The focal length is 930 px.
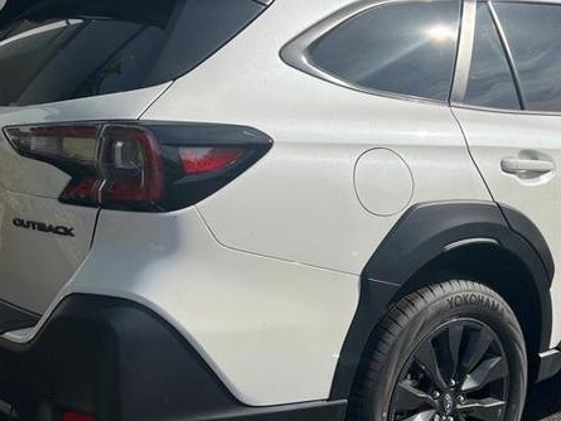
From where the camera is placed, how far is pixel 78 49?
2.86m

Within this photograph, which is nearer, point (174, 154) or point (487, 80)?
point (174, 154)

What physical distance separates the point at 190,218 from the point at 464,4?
1.38 metres

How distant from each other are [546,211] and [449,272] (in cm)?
44

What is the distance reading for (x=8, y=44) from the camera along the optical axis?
10.6 ft

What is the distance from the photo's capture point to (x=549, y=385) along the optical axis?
4.20 metres

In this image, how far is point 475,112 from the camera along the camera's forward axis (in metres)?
3.01

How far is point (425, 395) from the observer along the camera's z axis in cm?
290

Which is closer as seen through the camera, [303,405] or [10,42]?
[303,405]

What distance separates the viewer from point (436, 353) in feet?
9.57

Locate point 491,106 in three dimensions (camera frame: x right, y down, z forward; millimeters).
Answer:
(716, -354, 3088)

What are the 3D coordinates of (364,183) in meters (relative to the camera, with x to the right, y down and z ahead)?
(0.24, -0.08, 2.64)

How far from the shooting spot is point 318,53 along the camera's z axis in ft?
9.01

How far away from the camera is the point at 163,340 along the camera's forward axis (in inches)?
93.2

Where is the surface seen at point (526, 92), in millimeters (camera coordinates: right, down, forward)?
(878, -422, 3227)

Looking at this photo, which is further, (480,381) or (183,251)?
(480,381)

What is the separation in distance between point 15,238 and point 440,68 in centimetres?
141

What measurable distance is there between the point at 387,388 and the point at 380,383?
0.14 ft

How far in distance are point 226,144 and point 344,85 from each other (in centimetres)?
49

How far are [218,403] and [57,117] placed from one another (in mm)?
872

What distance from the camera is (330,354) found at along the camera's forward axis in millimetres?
2621
